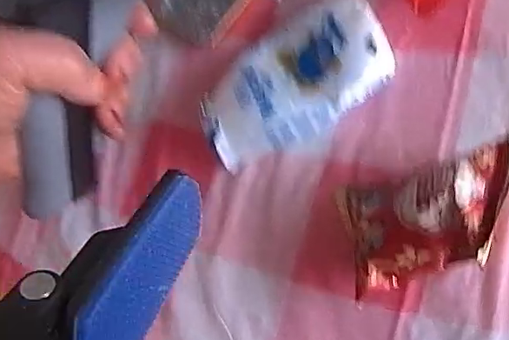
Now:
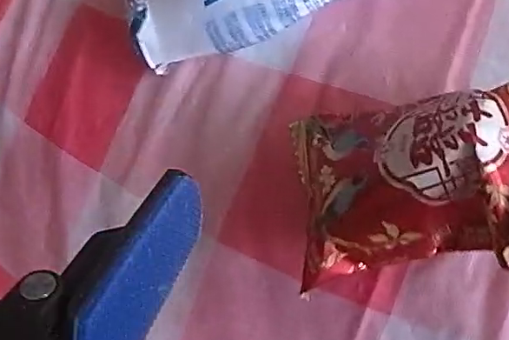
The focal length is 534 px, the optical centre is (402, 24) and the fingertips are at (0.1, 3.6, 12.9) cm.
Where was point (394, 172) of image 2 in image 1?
[407, 217]
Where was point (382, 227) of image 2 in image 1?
[404, 254]
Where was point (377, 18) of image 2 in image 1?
[386, 114]
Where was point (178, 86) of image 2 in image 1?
[246, 177]
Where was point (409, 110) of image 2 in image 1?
[415, 173]
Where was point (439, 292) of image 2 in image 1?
[448, 295]
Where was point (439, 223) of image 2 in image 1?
[441, 247]
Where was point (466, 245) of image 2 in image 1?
[457, 259]
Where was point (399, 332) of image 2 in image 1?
[425, 325]
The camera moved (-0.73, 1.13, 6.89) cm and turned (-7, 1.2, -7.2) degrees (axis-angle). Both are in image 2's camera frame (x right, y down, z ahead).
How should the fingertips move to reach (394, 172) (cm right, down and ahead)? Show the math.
Same point in image 1: (407, 217)
Lens distortion: too large to triangulate
Depth by eye ≈ 11.5 cm
Right of the camera = (x - centre x) * depth / focal length = (394 - 402) * 11.5 / 534 = -0.2 cm
Down from the camera = (y - centre y) * depth / focal length = (172 - 24) * 11.5 / 534 = 3.2 cm
Offset = (right, down, depth) - fingertips = (-0.2, 3.2, 11.5) - (0.1, 3.6, 12.9) = (-0.3, -0.4, -1.4) cm
Would the fingertips close on that exact spot? yes
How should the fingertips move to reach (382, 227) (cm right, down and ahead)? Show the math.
Same point in image 1: (404, 254)
Lens distortion: too large to triangulate
Depth by eye ≈ 11.4 cm
Right of the camera ≈ -0.4 cm
Down from the camera ≈ 4.6 cm
Offset = (right, down, depth) - fingertips = (-0.4, 4.6, 11.4) - (0.1, 3.6, 12.9) = (-0.5, 1.0, -1.5) cm
Would the fingertips close on that exact spot? yes
